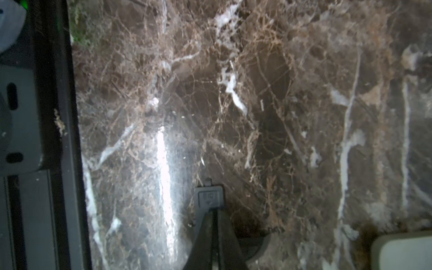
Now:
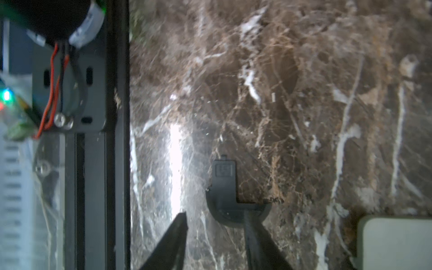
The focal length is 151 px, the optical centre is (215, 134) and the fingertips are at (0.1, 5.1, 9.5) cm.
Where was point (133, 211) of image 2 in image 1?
[96, 267]
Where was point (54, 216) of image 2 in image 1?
out of view
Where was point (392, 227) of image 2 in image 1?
[411, 248]
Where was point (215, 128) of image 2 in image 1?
[193, 149]
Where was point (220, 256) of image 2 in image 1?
out of view
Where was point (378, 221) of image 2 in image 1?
[394, 243]
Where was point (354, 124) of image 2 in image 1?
[357, 130]
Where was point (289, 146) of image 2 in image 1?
[286, 163]
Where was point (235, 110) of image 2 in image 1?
[217, 125]
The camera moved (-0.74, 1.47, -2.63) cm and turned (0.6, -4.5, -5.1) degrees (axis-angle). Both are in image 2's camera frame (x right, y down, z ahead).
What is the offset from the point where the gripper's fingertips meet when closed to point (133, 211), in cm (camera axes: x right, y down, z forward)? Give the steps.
In image 1: (96, 267)
Lens distortion: small
Corrected for the turn = (96, 267) rotated by (-0.6, 4.5, 5.1) degrees = (103, 252)
Shift in y = 252 - 211 = 41 px
Pixels from centre = 252 - 134 = 118 px
Depth = (focal length · move down - pixels from centre · move ahead) / shift = (151 · 1.47 - 118 · (-2.63)) / 41 = (221.97 - (-310.34)) / 41 = 532.31 / 41 = 13.0 cm
Right of the camera ≈ -7.1 cm
Down from the camera ≈ 6.2 cm
Offset = (right, down, depth) - fingertips = (-7.1, 6.2, 13.0) - (0.1, 5.1, 9.5) = (-7.2, 1.1, 3.5) cm
Between the fingers? no
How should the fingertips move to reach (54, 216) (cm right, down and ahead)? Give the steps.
In image 1: out of view, so can't triangulate
Estimated depth ≈ 13.8 cm
Right of the camera ≈ -14.7 cm
Down from the camera ≈ 7.0 cm
Offset = (right, down, depth) - fingertips = (-14.7, 7.0, 13.8) - (0.1, 5.1, 9.5) = (-14.8, 1.9, 4.3) cm
Between the fingers? no
